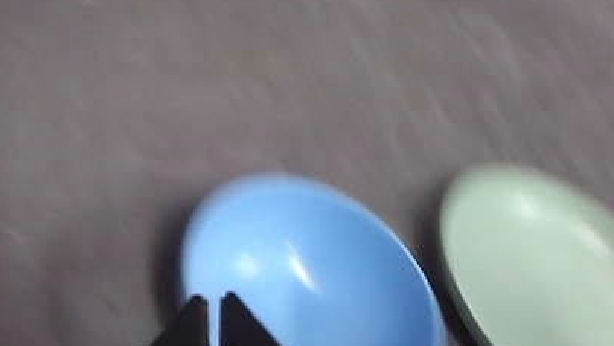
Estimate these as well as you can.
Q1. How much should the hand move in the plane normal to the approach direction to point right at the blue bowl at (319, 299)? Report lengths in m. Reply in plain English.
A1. The gripper should go 0.057 m right and 0.143 m down.

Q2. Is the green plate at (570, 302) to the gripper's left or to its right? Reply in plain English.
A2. That's right.

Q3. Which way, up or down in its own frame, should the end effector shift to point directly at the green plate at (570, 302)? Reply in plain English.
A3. The gripper should go down.

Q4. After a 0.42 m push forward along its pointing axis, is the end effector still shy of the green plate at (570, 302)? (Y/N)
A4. N

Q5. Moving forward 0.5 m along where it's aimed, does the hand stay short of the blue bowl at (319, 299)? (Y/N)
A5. N

